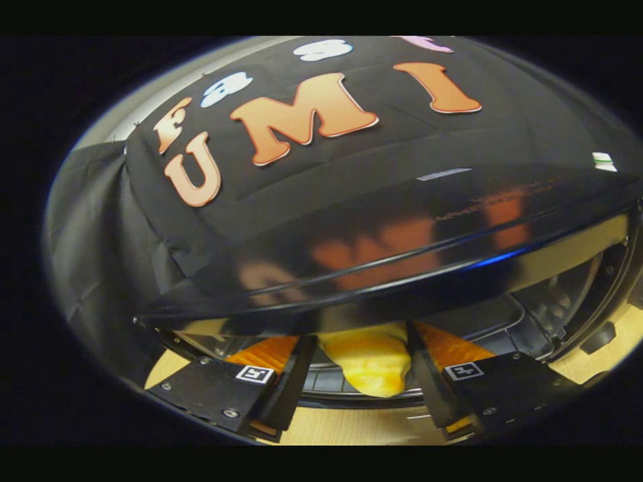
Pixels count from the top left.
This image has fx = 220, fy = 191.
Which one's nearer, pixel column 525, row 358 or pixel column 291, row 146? pixel column 525, row 358
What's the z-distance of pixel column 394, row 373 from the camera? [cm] ~9.5 centimetres
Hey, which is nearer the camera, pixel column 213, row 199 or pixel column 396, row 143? pixel column 396, row 143
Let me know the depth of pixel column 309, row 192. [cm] ~61.8 centimetres
